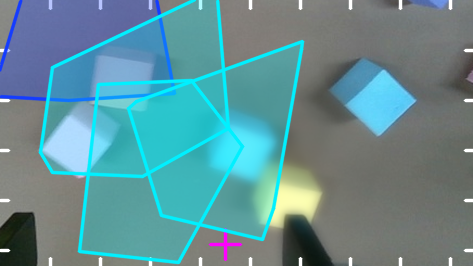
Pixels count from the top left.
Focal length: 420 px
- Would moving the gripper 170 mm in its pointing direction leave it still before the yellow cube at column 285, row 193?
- Yes.
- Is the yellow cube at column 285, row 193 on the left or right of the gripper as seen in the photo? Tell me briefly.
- From what I can see, right.
